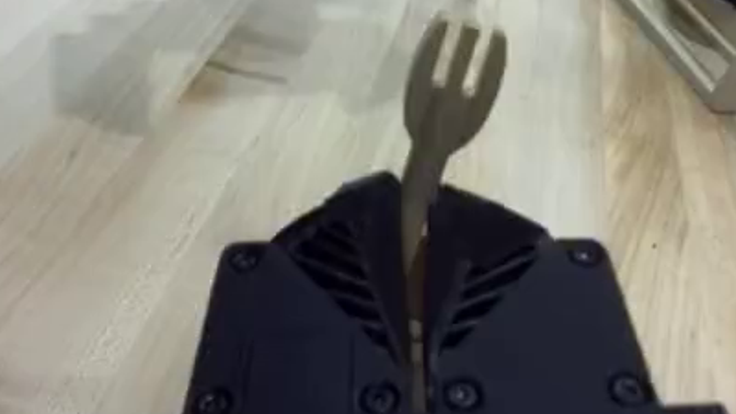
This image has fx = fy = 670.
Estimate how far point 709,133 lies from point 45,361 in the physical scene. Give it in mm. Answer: 372 mm
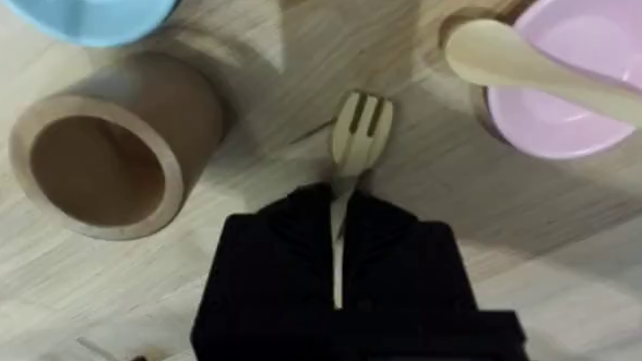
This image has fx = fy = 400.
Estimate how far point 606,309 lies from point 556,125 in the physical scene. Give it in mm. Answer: 148 mm
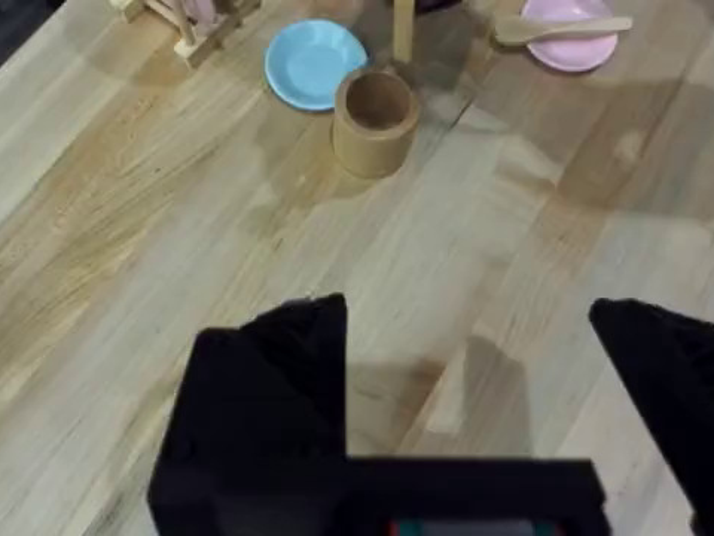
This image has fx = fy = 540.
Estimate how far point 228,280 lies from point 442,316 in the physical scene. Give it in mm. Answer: 152 mm
